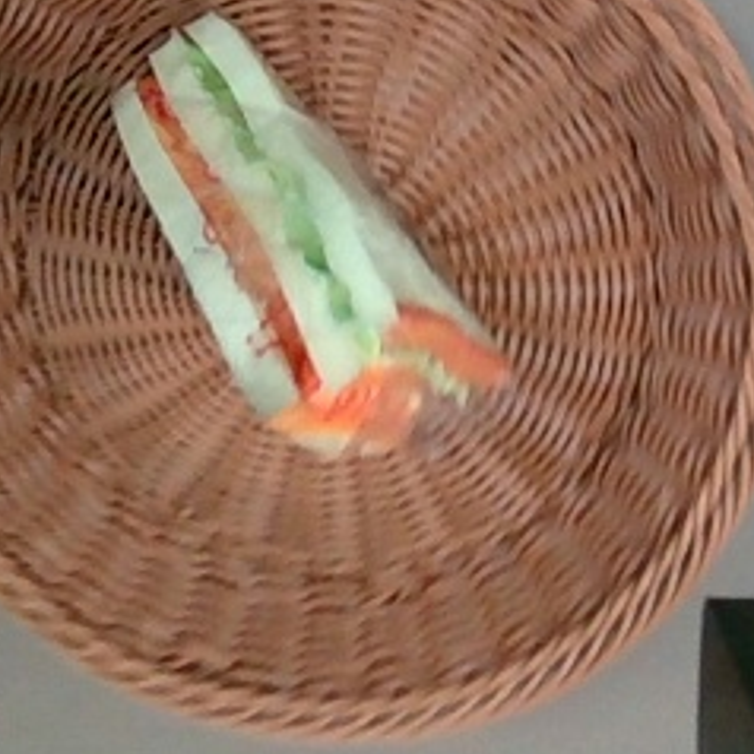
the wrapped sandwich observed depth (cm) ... 30.5
